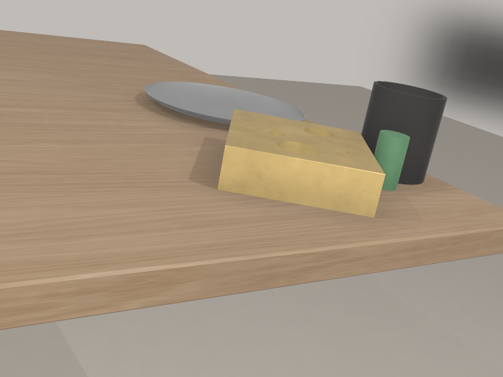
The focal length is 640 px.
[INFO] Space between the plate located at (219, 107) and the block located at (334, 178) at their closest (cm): 5 cm
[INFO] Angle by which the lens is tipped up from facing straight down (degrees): 72 degrees
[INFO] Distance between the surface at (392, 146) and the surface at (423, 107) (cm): 6 cm
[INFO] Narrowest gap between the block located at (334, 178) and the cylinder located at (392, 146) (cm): 1 cm
